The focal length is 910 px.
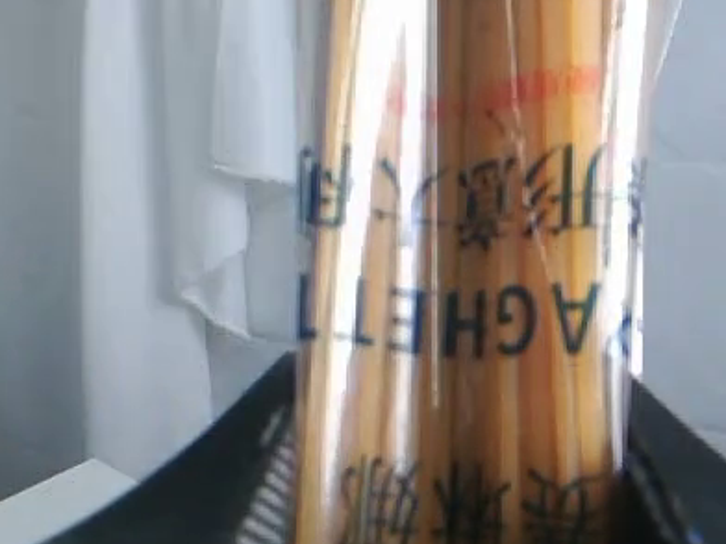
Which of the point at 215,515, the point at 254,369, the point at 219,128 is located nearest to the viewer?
the point at 215,515

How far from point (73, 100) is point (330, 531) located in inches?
43.14

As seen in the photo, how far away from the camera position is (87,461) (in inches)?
43.75

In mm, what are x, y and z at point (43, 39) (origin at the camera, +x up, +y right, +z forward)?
(278, -379, 1112)

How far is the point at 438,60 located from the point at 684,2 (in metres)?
0.72

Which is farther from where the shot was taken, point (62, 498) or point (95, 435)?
point (95, 435)

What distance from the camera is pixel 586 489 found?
3.51 inches

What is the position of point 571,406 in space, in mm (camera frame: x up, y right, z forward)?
(-13, 20, 89)

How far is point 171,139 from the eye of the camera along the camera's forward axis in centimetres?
107.1

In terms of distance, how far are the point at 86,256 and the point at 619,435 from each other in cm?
111.1

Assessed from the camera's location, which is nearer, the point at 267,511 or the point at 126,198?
the point at 267,511

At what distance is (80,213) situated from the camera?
44.80 inches

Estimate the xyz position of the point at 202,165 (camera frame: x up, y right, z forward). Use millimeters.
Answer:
(122, -182, 1053)

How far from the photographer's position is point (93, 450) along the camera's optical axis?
1201mm

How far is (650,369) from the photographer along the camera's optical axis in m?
0.86

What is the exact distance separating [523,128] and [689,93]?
727 mm

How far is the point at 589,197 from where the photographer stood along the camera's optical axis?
90 mm

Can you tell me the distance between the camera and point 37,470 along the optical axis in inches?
51.90

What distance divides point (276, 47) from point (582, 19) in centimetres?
90.8

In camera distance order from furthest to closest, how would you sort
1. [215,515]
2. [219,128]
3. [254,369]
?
[254,369], [219,128], [215,515]

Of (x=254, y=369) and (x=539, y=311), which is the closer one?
(x=539, y=311)

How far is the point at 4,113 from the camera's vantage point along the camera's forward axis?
3.878 ft
